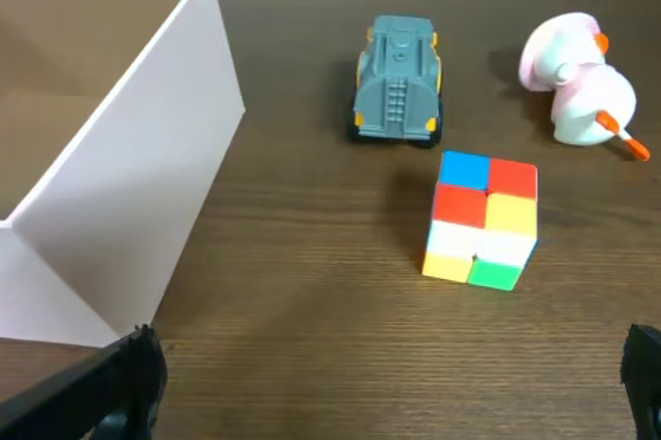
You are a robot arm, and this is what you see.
<question>Find the left/right offset of the pink-and-white toy relative to the tips of the gripper. Answer in cm. No need to be exact. Number only. Use signs: + is right.</question>
<answer>+13</answer>
<question>Find the left/right offset of the coloured cube located at (483, 231) relative to the tips of the gripper. Answer in cm. No need to be exact. Number only. Count right as positive.</question>
<answer>+5</answer>
<question>Estimate how much forward motion is left before the fingertips come level with the pink-and-white toy. Answer in cm. No need to be exact. Number only.</question>
<answer>26</answer>
<question>Along the gripper's pointing direction, how far is the fingertip plane from the grey toy truck? Answer in cm. No need to be exact. Number only.</question>
<answer>20</answer>
<question>In the approach direction, what's the distance between the fingertips and the coloured cube located at (483, 231)? Answer in cm. No need to be exact. Number only.</question>
<answer>11</answer>
<question>Up or down in the image to point at the pink-and-white toy?</question>
<answer>up</answer>
